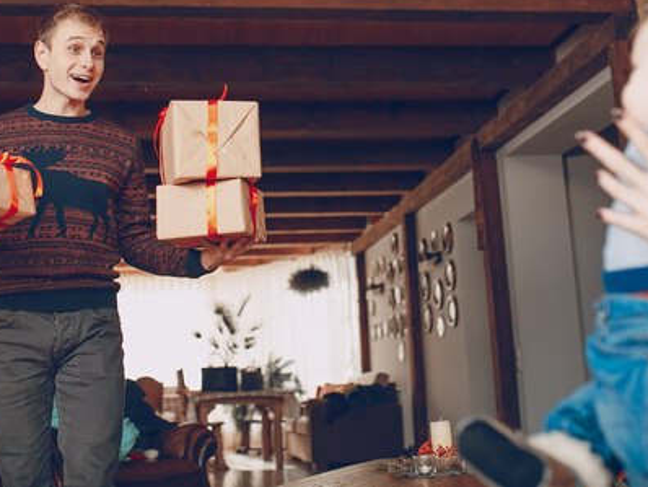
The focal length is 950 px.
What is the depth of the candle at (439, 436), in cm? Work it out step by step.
Endpoints: (440, 419), (440, 450)
Real size: about 10.4 cm
Apparent size = 450 - 419 = 31 px
Distance = focal length * real size / apparent size = 950 * 10.4 / 31 = 318.7 cm
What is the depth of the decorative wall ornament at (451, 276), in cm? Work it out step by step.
Endpoints: (450, 258), (450, 290)
Real size: about 25.3 cm
Apparent size = 290 - 258 = 32 px
Distance = focal length * real size / apparent size = 950 * 25.3 / 32 = 751.1 cm
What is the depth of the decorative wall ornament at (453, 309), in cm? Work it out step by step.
Endpoints: (454, 294), (453, 327)
Real size: about 26.6 cm
Apparent size = sqrt((454 - 453)^2 + (327 - 294)^2) = 33 px
Distance = focal length * real size / apparent size = 950 * 26.6 / 33 = 765.8 cm
